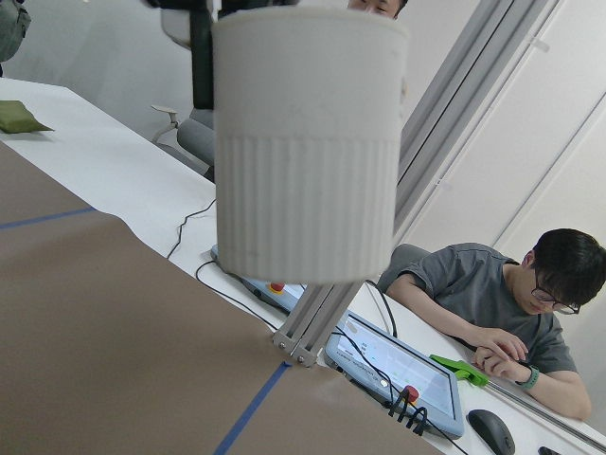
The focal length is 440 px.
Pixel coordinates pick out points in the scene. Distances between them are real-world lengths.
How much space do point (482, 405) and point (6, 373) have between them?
0.961 metres

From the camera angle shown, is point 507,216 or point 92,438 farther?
point 507,216

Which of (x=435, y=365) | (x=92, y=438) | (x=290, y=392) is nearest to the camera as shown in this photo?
(x=92, y=438)

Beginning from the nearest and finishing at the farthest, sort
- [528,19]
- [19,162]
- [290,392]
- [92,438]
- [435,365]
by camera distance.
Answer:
[92,438], [528,19], [290,392], [19,162], [435,365]

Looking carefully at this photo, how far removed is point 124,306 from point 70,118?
0.968 metres

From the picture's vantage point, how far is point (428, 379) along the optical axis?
3.044 ft

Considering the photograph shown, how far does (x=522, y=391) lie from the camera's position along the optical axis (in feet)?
3.856

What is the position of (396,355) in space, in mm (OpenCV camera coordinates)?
(200, 281, 949)

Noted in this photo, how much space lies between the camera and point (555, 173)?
2.229m

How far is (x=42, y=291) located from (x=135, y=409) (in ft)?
0.610

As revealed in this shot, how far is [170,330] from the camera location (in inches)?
21.72

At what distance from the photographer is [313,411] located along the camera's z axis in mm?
551

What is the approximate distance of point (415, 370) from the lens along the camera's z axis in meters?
0.935

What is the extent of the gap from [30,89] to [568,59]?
7.534 feet

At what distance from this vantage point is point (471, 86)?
488mm

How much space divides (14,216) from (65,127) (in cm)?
72.4

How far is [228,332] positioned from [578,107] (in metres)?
2.241

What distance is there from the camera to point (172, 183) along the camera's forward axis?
125.0 cm

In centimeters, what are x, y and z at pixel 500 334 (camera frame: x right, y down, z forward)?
(52.4, 28.8, 116.8)

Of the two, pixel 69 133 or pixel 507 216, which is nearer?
pixel 69 133

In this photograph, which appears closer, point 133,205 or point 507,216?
point 133,205

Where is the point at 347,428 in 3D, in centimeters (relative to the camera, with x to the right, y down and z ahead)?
(5.4, 25.6, 55.4)

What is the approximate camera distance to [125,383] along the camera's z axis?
449 mm
